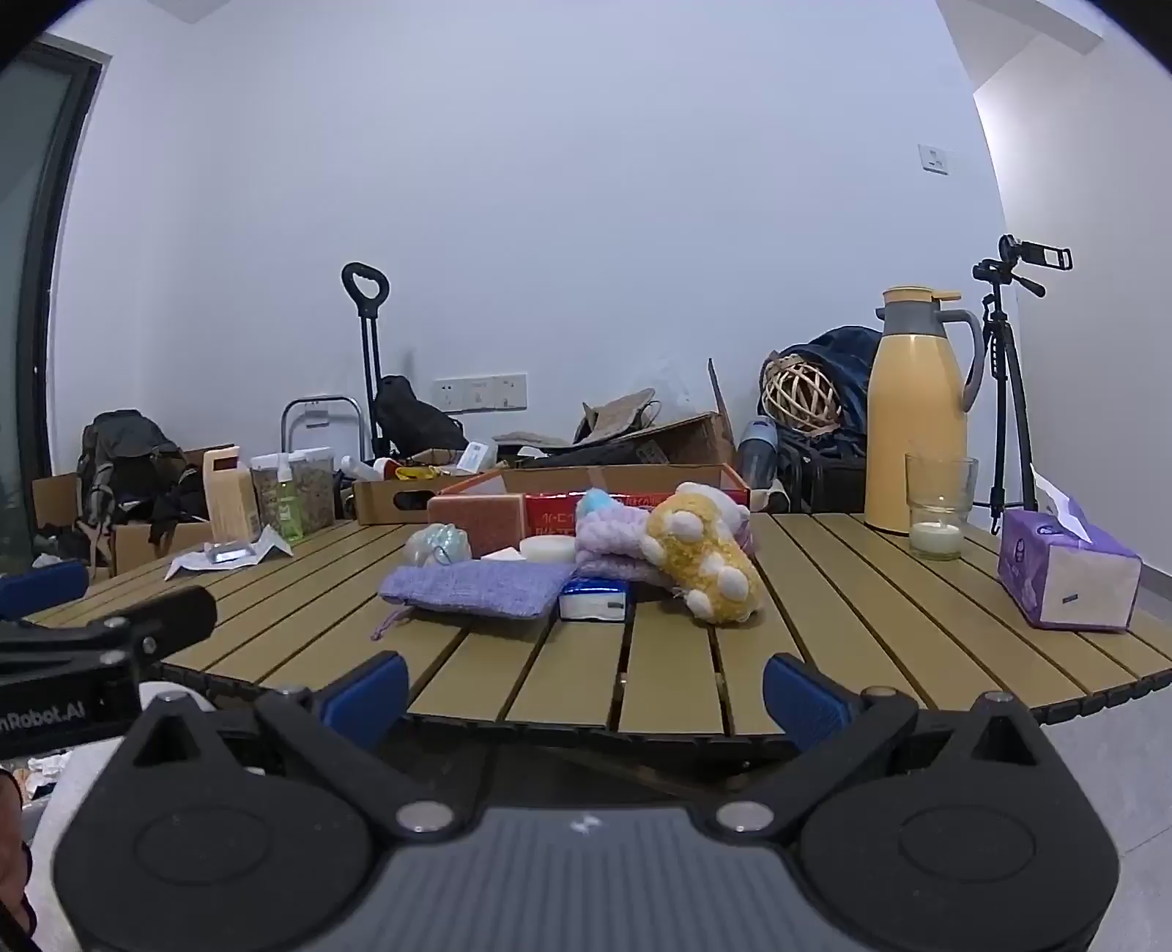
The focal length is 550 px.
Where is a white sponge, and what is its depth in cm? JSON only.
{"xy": [549, 547], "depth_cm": 49.7}
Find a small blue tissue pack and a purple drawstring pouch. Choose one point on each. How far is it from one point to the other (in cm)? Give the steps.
Small blue tissue pack: at (595, 598), depth ≈ 39.8 cm
Purple drawstring pouch: at (476, 587), depth ≈ 37.7 cm
Offset across the image ≈ 8.4 cm
Depth offset = 39.8 - 37.7 = 2.1 cm
Straight-line distance = √(offset across the image² + depth offset²) = √(8.4² + 2.1²) = 8.7 cm
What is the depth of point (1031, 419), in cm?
118.0
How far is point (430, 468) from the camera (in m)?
0.784
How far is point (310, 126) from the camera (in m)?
1.191
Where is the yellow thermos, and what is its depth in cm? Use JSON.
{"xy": [915, 410], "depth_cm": 54.1}
